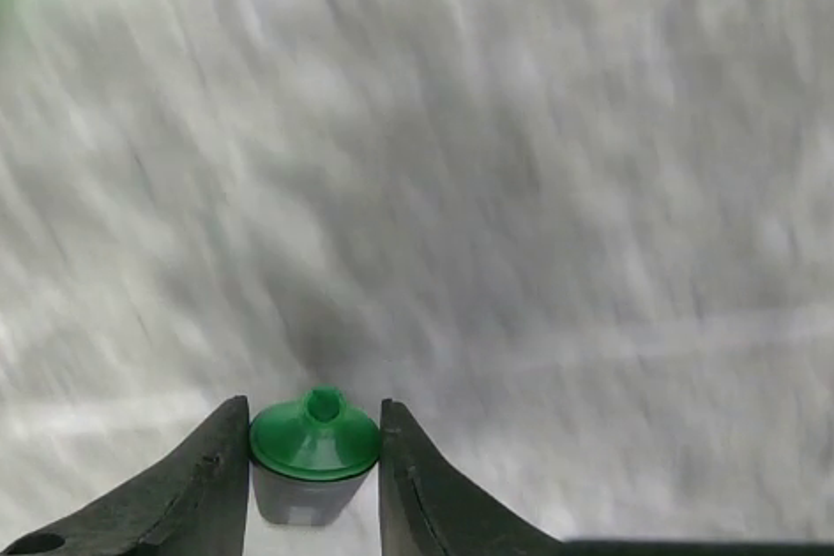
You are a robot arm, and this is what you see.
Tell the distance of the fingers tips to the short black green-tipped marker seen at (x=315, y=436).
Roughly 1.6 cm.
